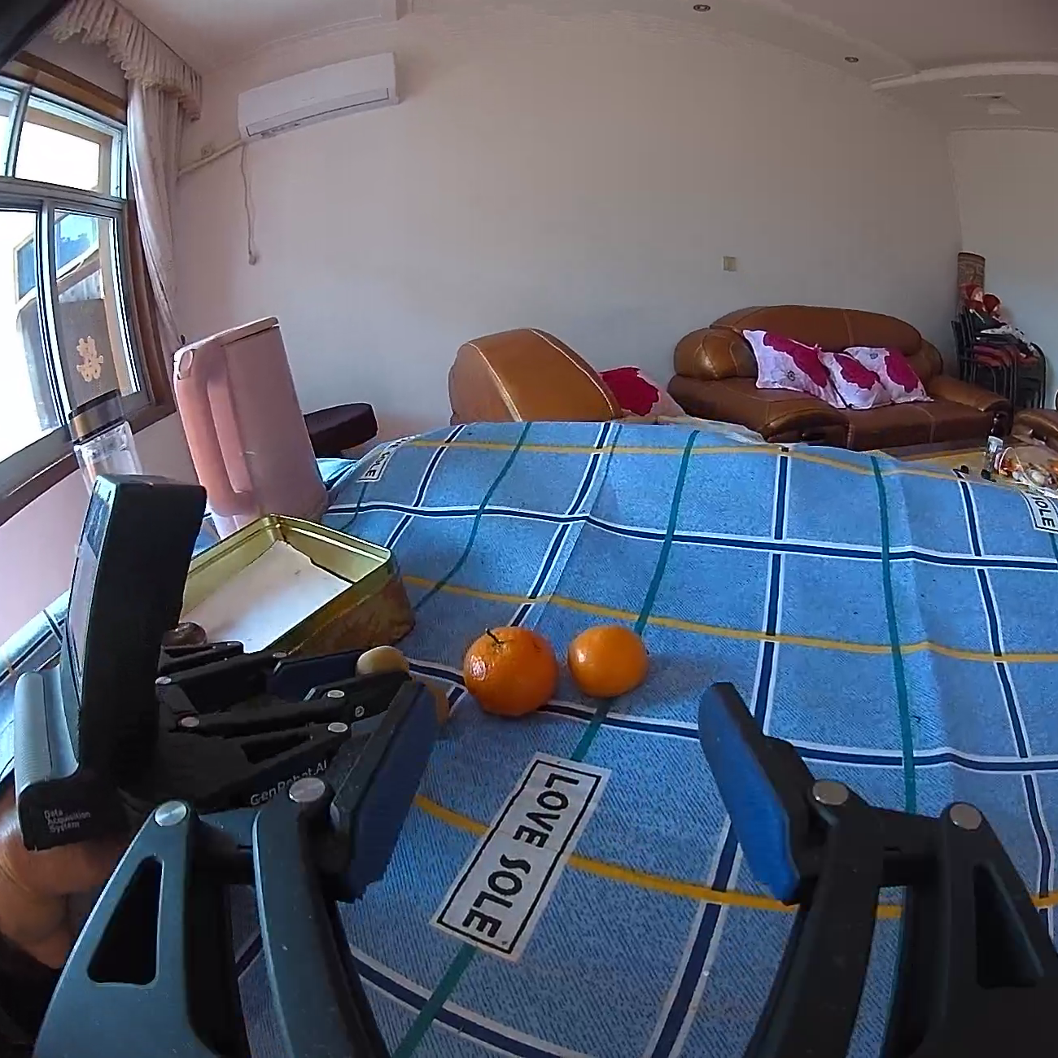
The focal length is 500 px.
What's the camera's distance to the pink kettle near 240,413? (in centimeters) Close to 38.2 centimeters.
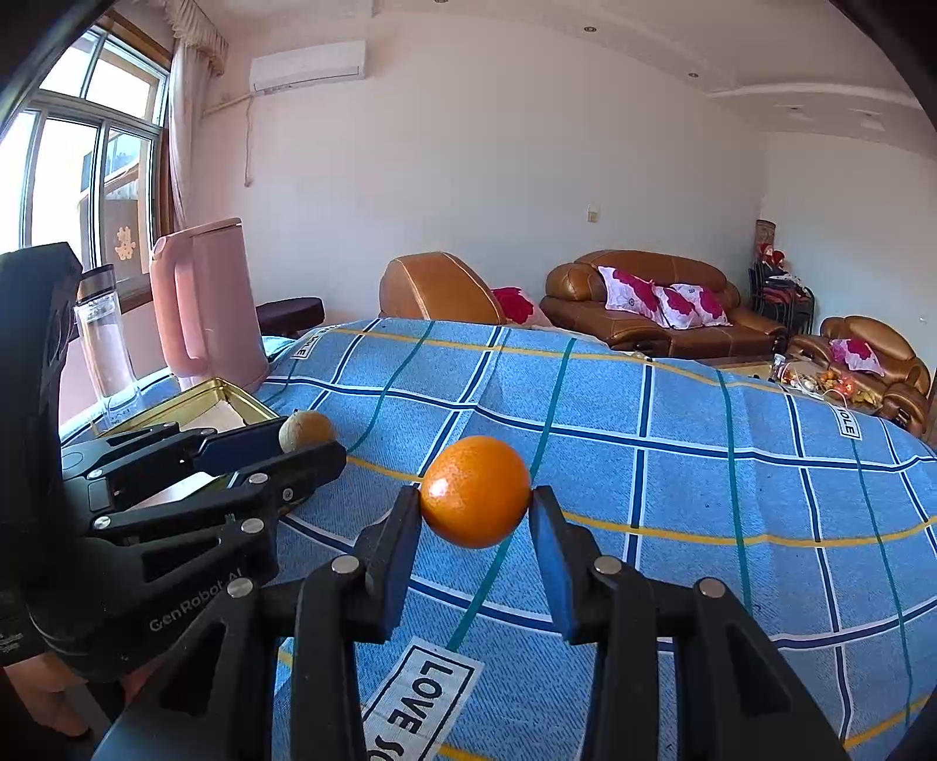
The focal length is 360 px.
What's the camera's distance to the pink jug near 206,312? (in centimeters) Close to 32.3 centimeters.
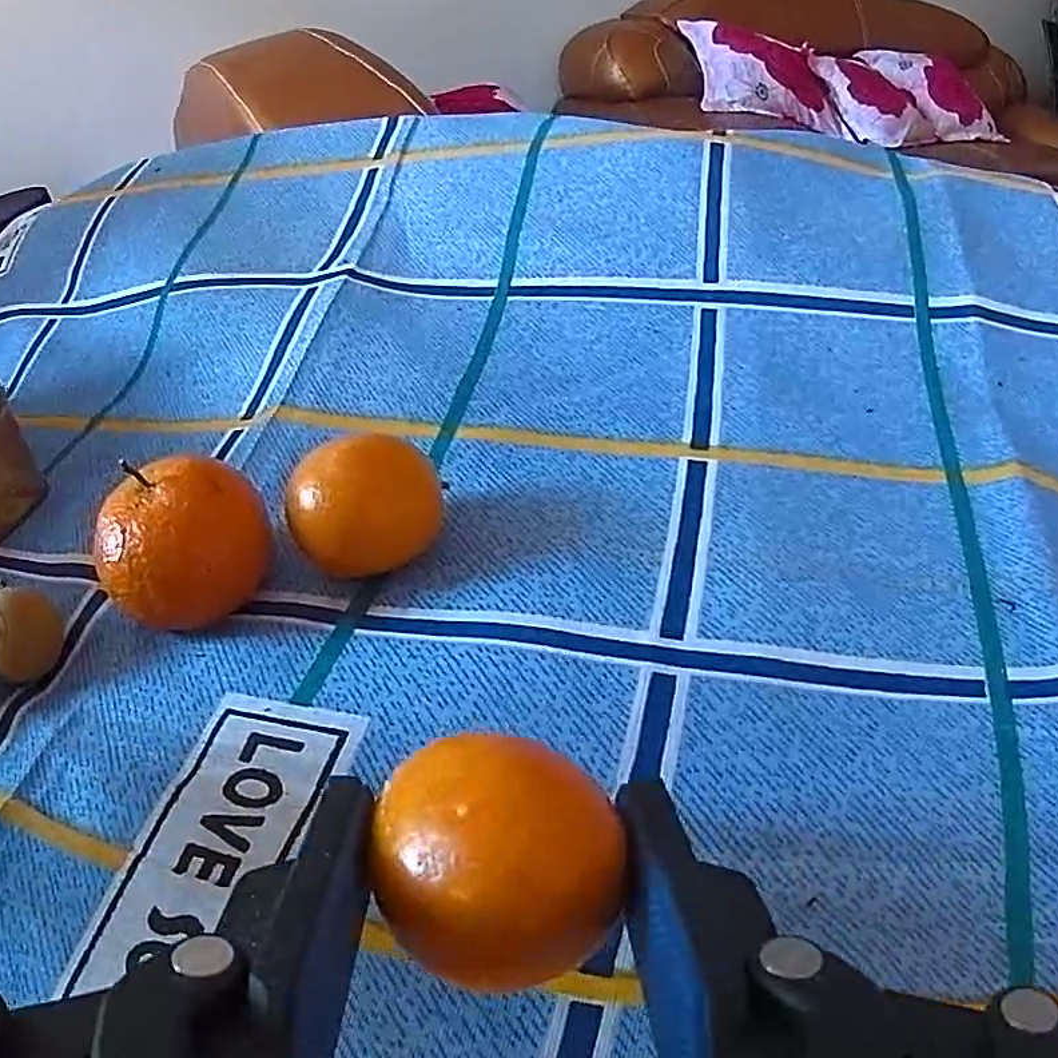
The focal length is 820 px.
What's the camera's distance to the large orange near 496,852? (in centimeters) Close to 9.4 centimeters.
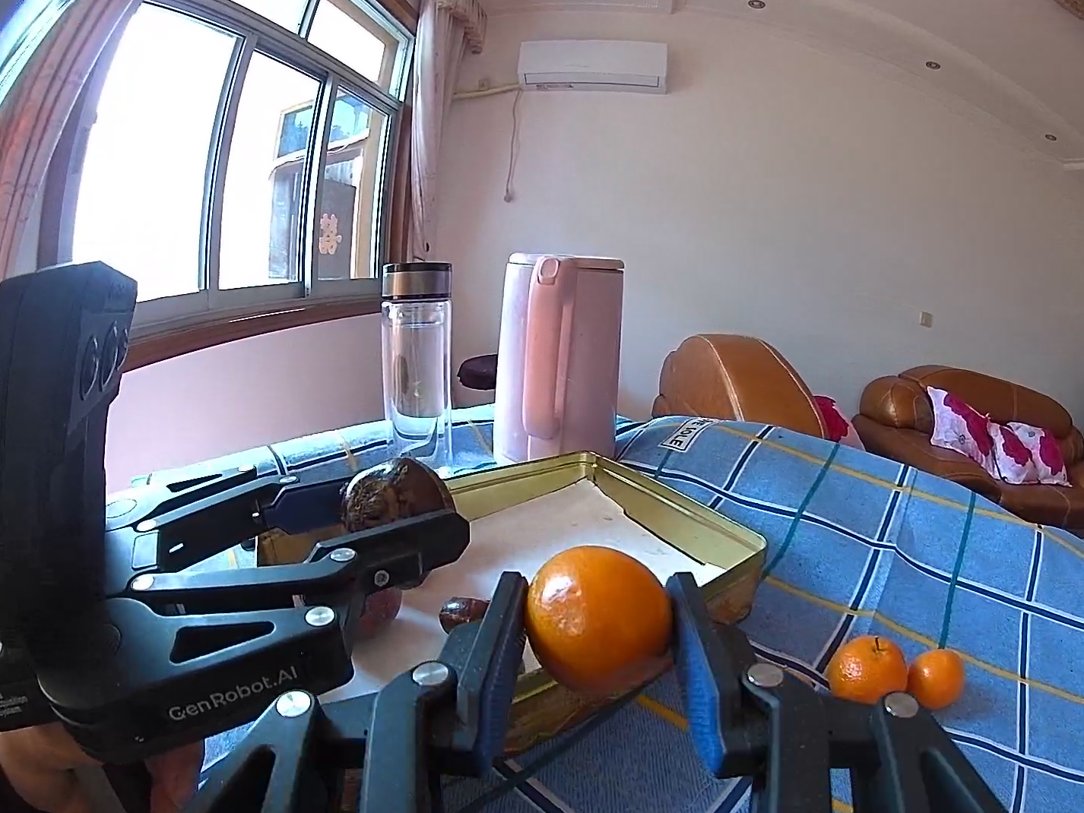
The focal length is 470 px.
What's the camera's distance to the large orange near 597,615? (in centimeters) Close to 9.4 centimeters.
